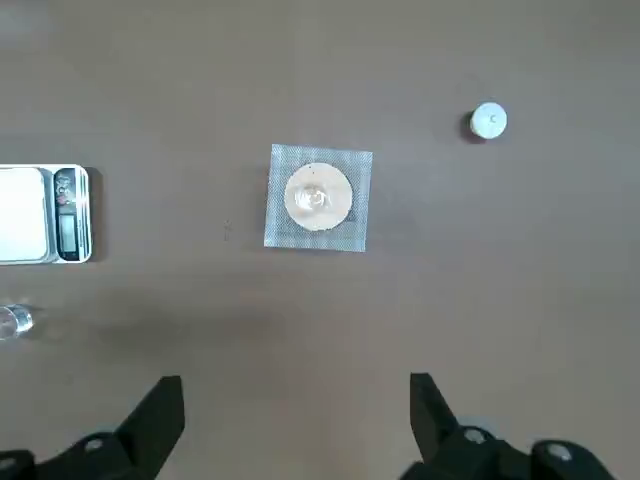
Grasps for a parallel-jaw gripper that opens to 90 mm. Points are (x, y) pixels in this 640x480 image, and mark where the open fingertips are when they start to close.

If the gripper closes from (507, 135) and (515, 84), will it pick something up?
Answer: No

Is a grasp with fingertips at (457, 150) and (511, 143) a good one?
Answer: No

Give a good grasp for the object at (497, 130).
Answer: [[471, 104], [491, 145]]

